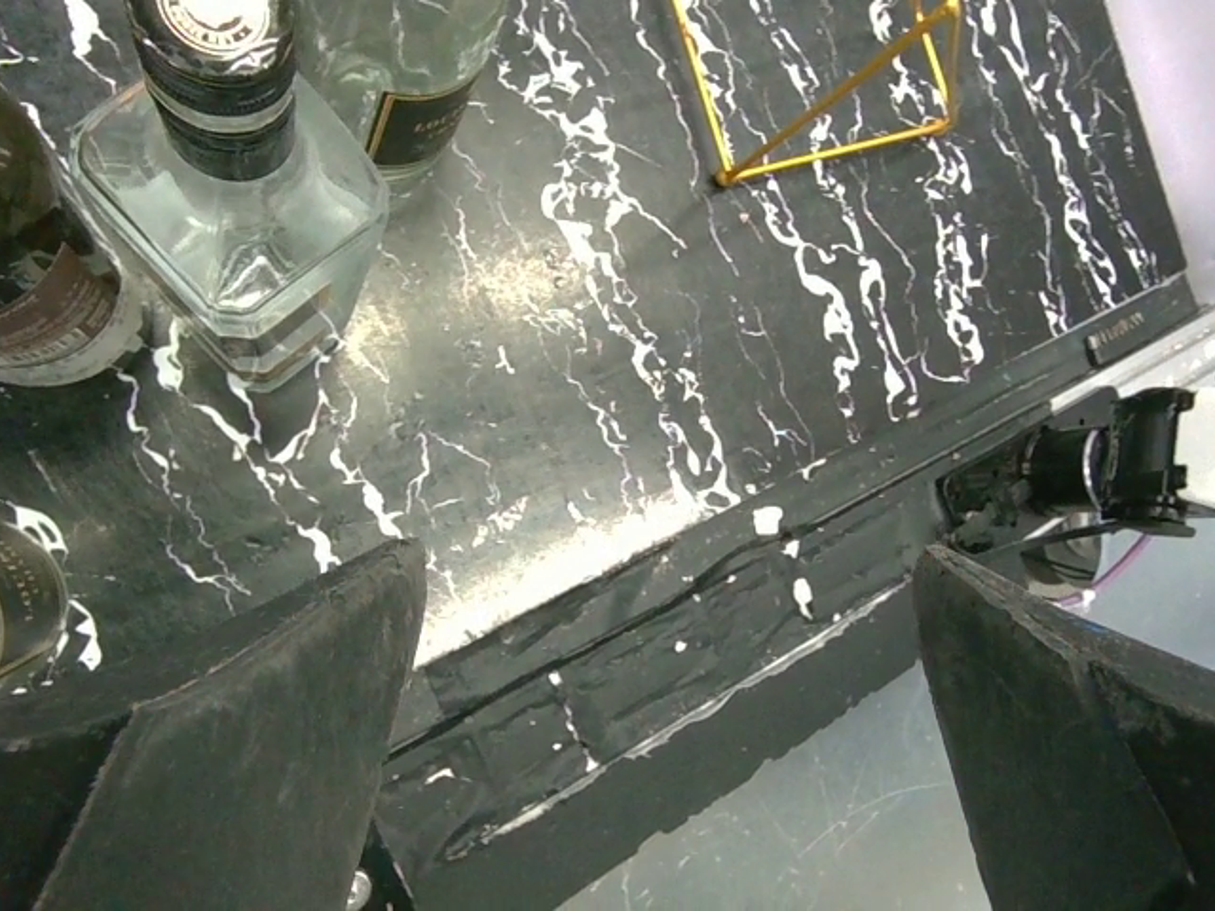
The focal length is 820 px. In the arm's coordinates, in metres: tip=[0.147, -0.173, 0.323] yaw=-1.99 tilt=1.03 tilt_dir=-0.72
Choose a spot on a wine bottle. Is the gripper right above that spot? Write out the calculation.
Wine bottle: at (8, 304)
Going straight down, the gripper lands at: (411, 541)
Gap right in the picture ≈ -0.135 m
Gap up in the picture ≈ 0.069 m
Picture right, in the arm's axes = (cos(yaw), sin(yaw)) = (cos(-1.99), sin(-1.99)) = (-0.407, -0.913)
Picture up, in the arm's axes = (-sin(yaw), cos(yaw)) = (0.913, -0.407)
Move = gap right × picture right + gap up × picture up = -0.135 × (-0.407, -0.913) + 0.069 × (0.913, -0.407) = (0.118, 0.095) m
Goal = tip + move = (0.147, -0.173) + (0.118, 0.095) = (0.265, -0.078) m
Length of the move = √(0.118² + 0.095²) = 0.151 m
Lined up (within 0.02 m)? 0.151 ≥ 0.02, so no
